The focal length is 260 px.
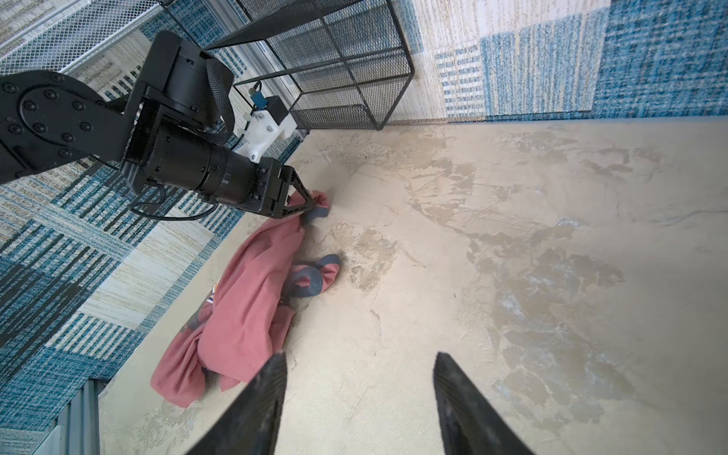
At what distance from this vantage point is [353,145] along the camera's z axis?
55.3 cm

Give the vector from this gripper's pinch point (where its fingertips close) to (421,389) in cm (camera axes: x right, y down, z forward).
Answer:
(5.9, 9.7, 14.9)

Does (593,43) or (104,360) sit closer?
(593,43)

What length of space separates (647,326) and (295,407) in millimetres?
335

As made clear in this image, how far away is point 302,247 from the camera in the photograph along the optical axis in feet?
1.448

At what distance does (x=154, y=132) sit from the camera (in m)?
0.231

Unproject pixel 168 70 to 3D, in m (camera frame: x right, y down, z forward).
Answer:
(-0.172, -0.129, 0.229)

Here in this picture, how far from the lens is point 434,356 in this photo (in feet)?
0.833

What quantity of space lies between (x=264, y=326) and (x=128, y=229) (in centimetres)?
44.0

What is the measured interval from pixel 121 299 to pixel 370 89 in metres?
0.655

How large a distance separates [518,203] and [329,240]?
26.9cm

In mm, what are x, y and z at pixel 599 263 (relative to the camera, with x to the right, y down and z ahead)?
(217, 33, 232)

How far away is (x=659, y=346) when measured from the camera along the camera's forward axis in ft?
0.616

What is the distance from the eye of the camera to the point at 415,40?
396 millimetres

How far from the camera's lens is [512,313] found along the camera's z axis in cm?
24.3

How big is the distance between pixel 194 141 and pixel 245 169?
0.194 feet

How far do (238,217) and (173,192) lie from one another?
0.155m

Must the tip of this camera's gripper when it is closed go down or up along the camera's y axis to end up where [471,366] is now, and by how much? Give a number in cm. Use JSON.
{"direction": "down", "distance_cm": 7.2}

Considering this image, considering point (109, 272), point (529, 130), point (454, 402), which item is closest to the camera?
point (454, 402)

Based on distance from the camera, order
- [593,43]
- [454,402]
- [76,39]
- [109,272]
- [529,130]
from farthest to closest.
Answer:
[109,272], [76,39], [529,130], [593,43], [454,402]

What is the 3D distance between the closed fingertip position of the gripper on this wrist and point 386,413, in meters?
0.196

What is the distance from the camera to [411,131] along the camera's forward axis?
0.479 metres

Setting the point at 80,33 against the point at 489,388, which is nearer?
the point at 489,388

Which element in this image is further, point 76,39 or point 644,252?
point 76,39

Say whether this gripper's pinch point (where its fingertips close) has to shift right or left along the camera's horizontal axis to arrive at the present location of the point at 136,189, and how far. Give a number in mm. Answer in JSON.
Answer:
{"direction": "left", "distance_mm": 208}

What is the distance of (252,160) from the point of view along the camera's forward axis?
1.041 ft

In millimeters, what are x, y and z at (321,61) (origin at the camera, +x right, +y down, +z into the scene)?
(-72, -288, 484)
